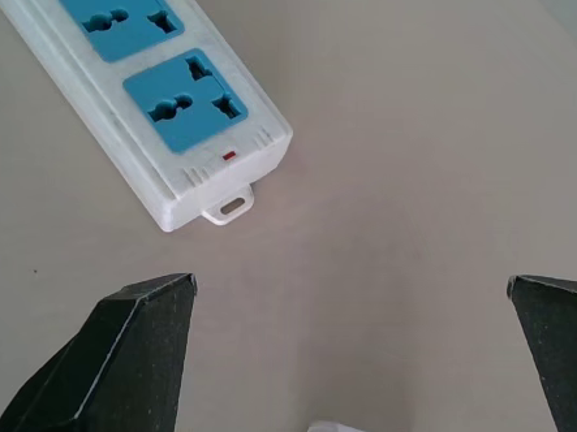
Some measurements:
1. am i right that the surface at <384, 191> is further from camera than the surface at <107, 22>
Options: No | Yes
Yes
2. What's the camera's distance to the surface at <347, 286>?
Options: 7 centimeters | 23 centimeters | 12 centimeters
23 centimeters
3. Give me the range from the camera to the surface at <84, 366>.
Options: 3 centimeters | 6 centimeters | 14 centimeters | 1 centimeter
6 centimeters
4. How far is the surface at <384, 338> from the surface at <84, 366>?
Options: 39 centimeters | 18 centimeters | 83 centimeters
18 centimeters
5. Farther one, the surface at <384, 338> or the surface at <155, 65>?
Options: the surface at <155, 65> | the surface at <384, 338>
the surface at <384, 338>
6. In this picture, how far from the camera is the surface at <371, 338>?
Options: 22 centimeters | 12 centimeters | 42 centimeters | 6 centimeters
22 centimeters
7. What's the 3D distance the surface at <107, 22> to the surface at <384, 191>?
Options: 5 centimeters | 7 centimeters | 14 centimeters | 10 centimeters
14 centimeters
